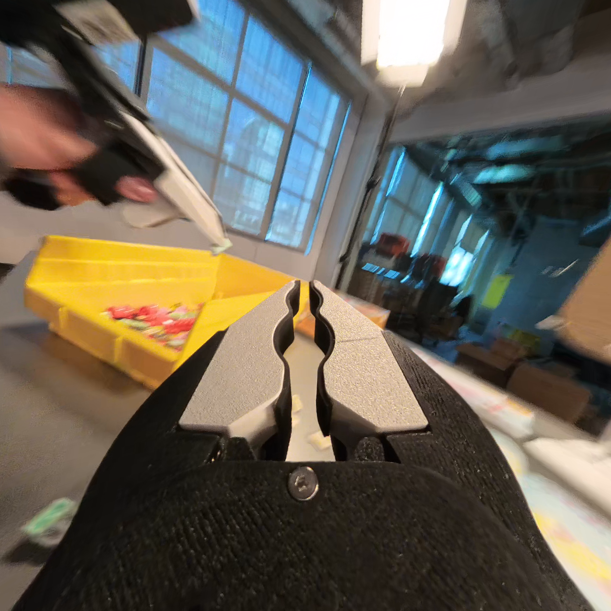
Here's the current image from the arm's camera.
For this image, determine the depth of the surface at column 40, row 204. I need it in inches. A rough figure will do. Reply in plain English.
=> From where the picture was taken, the surface at column 40, row 204 is about 7 in away.
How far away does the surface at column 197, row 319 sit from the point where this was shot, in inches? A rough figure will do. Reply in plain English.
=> Seen from the camera, the surface at column 197, row 319 lies at a depth of 8 in.
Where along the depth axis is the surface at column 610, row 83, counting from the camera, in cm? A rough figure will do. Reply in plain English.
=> Looking through the camera, the surface at column 610, row 83 is about 190 cm away.
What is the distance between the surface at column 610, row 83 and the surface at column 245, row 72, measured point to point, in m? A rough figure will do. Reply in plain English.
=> The straight-line distance between the surface at column 610, row 83 and the surface at column 245, row 72 is 3.05 m.
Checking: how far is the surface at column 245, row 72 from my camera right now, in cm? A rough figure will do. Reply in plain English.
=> From the lens, the surface at column 245, row 72 is about 262 cm away.
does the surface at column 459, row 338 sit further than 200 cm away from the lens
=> Yes.
